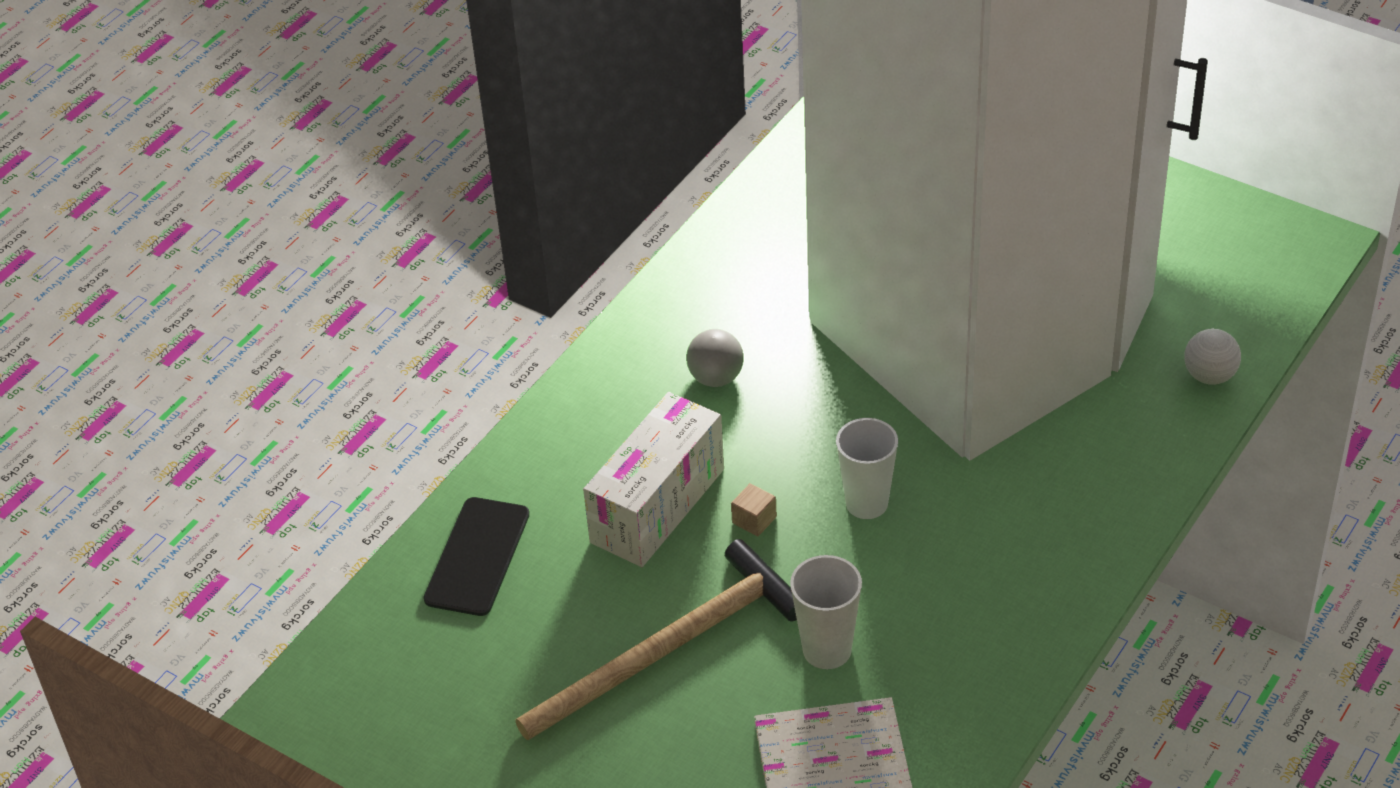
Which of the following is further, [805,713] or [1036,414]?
[1036,414]

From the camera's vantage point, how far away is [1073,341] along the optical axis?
2758 millimetres

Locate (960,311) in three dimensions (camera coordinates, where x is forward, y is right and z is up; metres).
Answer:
(2.625, 0.274, 0.087)

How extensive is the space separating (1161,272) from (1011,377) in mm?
344

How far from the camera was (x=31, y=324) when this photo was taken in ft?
13.600

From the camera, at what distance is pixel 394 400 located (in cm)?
398.5

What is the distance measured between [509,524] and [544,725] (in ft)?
0.926

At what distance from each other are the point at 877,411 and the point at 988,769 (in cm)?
50.2

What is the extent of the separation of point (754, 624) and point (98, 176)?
2.187 m

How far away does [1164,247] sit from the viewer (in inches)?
117.88

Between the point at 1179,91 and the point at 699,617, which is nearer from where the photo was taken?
the point at 699,617

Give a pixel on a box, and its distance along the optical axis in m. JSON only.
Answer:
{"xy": [654, 479], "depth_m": 2.654}

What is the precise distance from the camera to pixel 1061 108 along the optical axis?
248.2 cm

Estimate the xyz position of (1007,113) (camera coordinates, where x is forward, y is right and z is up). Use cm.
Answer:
(243.2, 30.0, 27.4)

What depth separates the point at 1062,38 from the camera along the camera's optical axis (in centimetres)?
241.5

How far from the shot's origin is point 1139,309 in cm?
287.2

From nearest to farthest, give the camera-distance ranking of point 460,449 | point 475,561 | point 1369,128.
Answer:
1. point 475,561
2. point 1369,128
3. point 460,449

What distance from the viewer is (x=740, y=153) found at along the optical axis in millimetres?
4360
